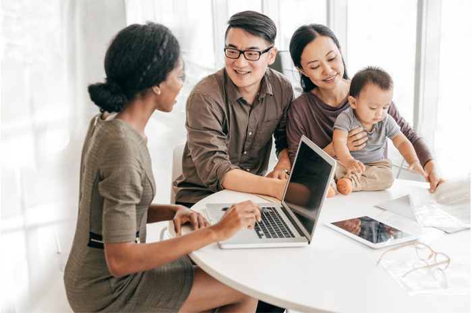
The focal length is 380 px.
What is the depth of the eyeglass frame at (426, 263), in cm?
98.2
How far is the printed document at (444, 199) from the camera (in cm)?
131.0
